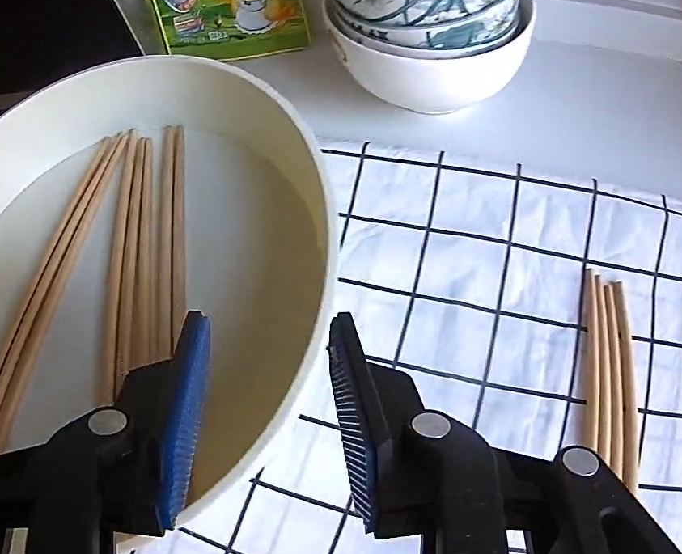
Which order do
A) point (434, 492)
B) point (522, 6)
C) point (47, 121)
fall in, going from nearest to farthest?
1. point (434, 492)
2. point (522, 6)
3. point (47, 121)

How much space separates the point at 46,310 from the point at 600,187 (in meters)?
0.33

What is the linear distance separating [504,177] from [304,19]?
0.20 meters

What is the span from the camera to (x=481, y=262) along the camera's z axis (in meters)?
0.27

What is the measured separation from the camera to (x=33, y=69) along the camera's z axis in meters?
0.36

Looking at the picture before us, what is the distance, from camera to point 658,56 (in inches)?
12.84

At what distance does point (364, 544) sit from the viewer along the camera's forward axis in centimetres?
21.2

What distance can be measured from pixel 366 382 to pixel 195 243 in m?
0.20

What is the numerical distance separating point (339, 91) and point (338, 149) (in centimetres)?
7.4

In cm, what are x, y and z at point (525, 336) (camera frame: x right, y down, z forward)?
(9.7, 3.2, 24.8)

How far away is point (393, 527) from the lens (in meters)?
0.07

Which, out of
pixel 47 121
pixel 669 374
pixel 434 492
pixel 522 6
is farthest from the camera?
pixel 47 121

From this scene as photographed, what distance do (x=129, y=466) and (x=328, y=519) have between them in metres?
0.17

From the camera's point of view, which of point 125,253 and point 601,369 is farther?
point 125,253

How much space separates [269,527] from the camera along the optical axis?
220 mm

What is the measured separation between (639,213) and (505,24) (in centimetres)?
12.9

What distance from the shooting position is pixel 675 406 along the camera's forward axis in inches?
8.56

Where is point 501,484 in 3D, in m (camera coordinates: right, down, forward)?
(0.027, 0.035, 0.075)

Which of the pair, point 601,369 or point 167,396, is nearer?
point 167,396

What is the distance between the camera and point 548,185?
10.36 inches

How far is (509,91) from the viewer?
1.070ft

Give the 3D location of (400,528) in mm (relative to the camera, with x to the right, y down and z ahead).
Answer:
(11, 41, 73)

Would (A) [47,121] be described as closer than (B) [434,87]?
No
